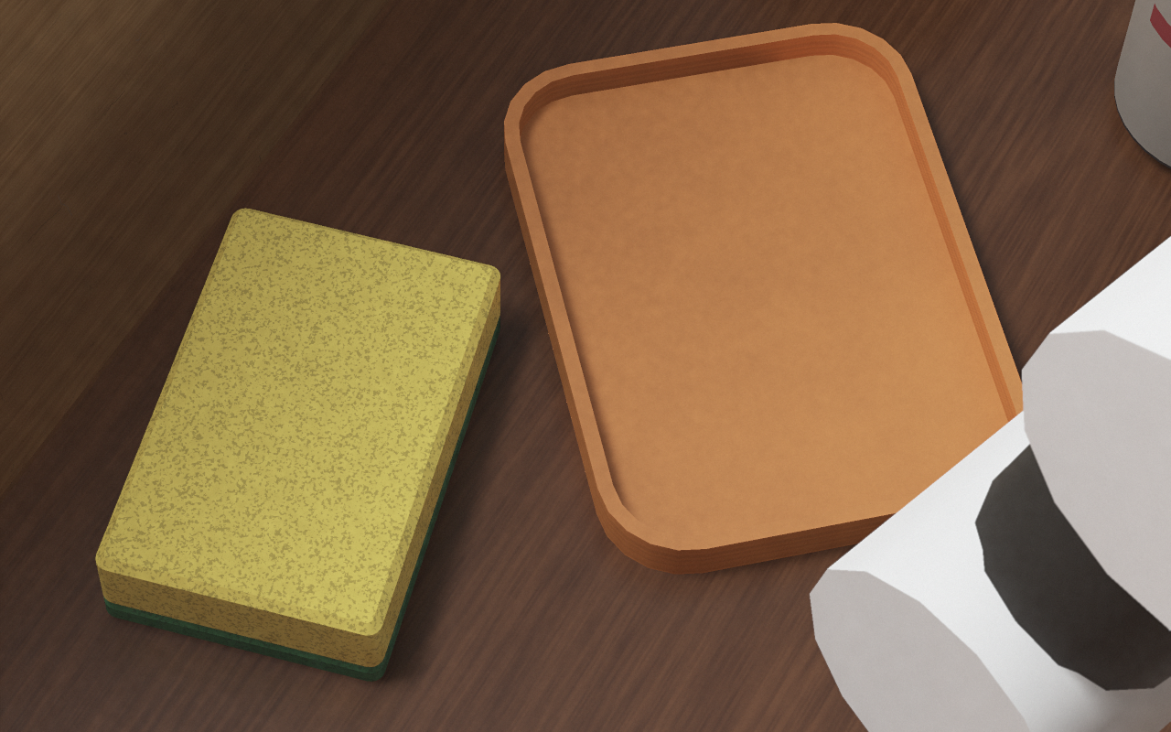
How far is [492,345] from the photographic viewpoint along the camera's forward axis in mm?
747

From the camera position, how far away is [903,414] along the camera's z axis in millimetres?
741

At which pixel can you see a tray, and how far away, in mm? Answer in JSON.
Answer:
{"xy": [754, 292], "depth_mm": 758}

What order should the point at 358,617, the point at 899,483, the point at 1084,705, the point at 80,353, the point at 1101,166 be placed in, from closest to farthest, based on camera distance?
the point at 1084,705, the point at 358,617, the point at 899,483, the point at 1101,166, the point at 80,353

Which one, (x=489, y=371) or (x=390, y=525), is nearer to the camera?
(x=390, y=525)

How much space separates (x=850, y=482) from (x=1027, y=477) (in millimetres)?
241

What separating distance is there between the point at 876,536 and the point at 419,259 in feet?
0.767

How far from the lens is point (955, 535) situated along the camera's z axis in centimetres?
51.2

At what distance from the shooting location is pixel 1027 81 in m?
0.799

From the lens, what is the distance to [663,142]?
2.565 feet

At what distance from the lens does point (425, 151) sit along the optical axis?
78.2cm

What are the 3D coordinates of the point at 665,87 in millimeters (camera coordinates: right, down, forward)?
(20, -70, 791)

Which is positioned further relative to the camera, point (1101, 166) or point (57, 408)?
point (57, 408)

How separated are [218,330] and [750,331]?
127 mm

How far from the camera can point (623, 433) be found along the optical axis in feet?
2.415

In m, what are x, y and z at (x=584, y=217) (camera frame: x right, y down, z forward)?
(0.000, -0.036, 0.769)

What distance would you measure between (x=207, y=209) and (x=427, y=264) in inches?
9.19

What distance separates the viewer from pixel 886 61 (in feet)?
2.584
